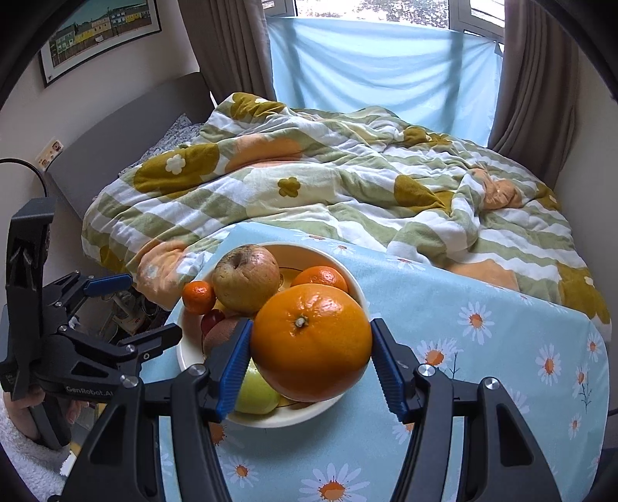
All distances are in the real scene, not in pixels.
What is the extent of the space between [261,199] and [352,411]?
1.919ft

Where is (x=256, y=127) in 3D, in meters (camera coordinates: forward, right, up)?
(0.783, -0.203, 0.521)

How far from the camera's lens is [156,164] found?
2.163ft

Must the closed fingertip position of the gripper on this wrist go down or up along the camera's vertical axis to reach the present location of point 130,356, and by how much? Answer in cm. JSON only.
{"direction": "down", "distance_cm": 2.0}

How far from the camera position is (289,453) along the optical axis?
0.170 metres

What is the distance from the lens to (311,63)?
101.5 centimetres

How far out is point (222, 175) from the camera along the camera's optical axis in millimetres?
733

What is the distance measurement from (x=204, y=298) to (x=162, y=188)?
0.685 m

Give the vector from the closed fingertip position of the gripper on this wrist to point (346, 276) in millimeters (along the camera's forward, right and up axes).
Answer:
(111, 36, 24)

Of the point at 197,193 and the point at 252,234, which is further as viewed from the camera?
the point at 197,193

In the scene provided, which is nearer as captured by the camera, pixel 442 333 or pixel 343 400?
pixel 343 400

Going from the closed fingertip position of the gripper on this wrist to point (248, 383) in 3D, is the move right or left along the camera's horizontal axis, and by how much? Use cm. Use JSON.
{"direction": "left", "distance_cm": 4.9}

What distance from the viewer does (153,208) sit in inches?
25.68

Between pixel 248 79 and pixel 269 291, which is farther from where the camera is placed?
pixel 248 79

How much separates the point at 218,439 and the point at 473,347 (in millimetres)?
291

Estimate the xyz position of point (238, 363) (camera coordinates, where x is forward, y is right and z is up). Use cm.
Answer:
(8.8, -2.9, -4.1)

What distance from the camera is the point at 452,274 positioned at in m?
0.275

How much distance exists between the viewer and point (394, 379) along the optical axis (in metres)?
0.073

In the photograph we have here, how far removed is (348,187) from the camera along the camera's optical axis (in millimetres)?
638

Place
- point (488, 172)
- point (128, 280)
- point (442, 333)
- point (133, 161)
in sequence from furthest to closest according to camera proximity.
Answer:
point (133, 161) > point (488, 172) > point (442, 333) > point (128, 280)

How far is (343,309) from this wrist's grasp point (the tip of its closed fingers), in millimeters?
36

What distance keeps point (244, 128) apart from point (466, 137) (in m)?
1.215

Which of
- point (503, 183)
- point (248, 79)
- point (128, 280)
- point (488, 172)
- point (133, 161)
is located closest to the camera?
point (128, 280)

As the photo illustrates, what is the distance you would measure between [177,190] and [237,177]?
243 millimetres

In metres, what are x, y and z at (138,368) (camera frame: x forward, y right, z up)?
(0.104, -0.102, -0.062)

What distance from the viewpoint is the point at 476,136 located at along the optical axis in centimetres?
98.8

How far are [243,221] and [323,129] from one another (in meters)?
0.433
